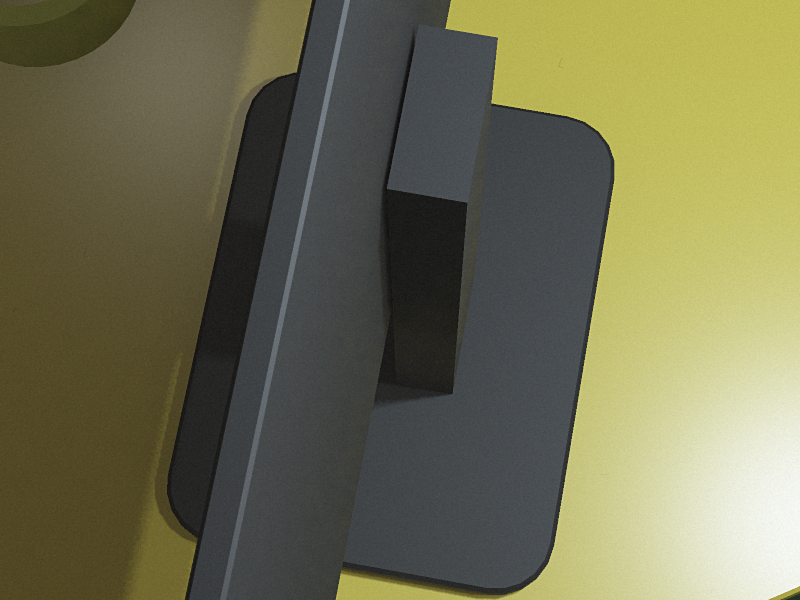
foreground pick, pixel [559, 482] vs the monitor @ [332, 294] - The monitor @ [332, 294].
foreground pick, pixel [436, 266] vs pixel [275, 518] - Pixel [275, 518].
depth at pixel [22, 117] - 35.6 inches.
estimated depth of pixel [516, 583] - 32.9 inches.
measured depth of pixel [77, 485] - 33.8 inches.
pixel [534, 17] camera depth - 36.0 inches.
